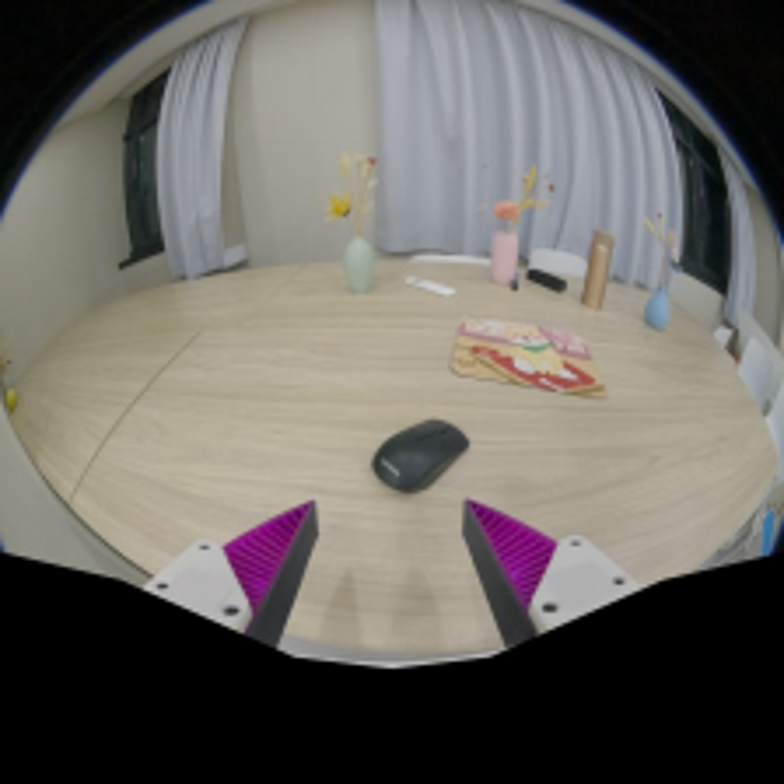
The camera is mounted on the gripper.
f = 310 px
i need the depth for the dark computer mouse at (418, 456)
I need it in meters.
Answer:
0.285 meters.
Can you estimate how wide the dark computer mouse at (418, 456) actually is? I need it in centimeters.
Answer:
5.5 centimeters.
